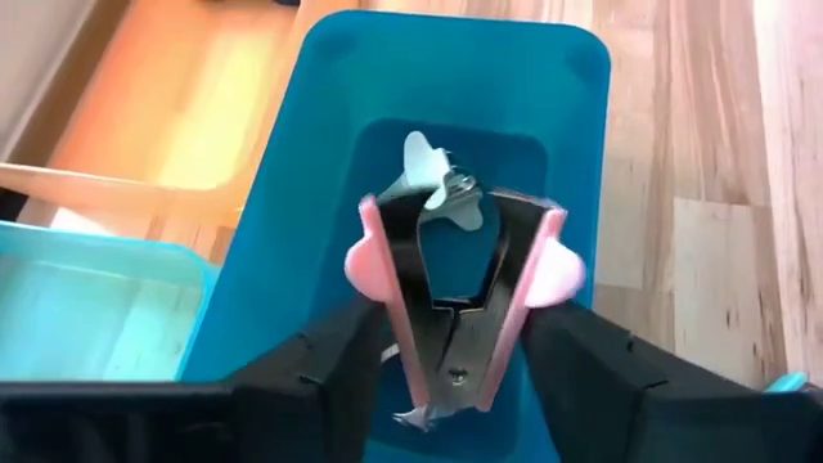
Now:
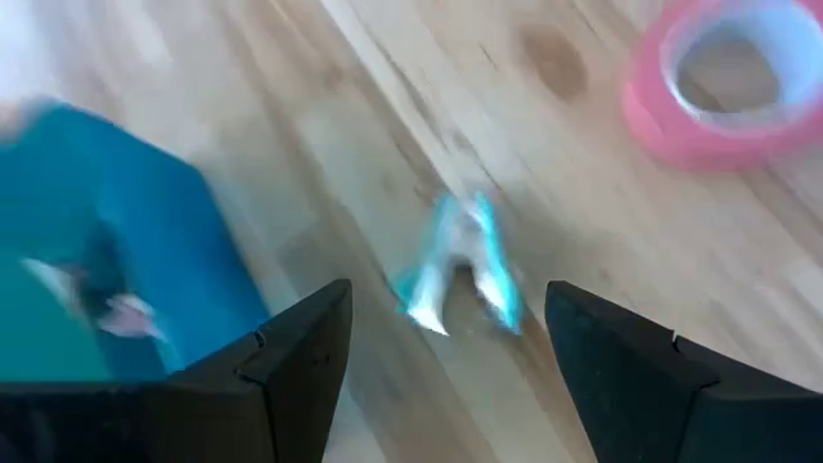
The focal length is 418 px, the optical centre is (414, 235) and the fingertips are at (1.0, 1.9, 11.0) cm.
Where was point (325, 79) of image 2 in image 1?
[727, 192]
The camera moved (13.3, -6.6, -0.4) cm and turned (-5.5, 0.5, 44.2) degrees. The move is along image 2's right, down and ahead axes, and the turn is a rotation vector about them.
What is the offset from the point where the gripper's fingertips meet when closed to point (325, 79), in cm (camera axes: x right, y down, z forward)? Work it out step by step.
Match in image 1: (727, 192)
Lens distortion: small
Corrected for the turn = (727, 192) rotated by (5.5, -0.5, -44.2) degrees = (597, -59)
Disparity in x = 597 − 325 = 272 px
Pixels from centre = 597 − 414 = 183 px
Depth = (focal length × move right − pixels from centre × move ahead) / disparity = (418 × 13.3 − 183 × (-0.4)) / 272 = (5559.4 − (-73.2)) / 272 = 5632.6 / 272 = 20.7 cm
Right of the camera = (x − centre x) × depth / focal length = (325 − 414) × 20.7 / 418 = -4.4 cm
Down from the camera = (y − centre y) × depth / focal length = (79 − 235) × 20.7 / 418 = -7.7 cm
Offset = (right, down, depth) − fingertips = (-4.4, -7.7, 20.7) − (1.0, 1.9, 11.0) = (-5.4, -9.6, 9.7) cm
If I closed now, would that point be between the fingertips? no
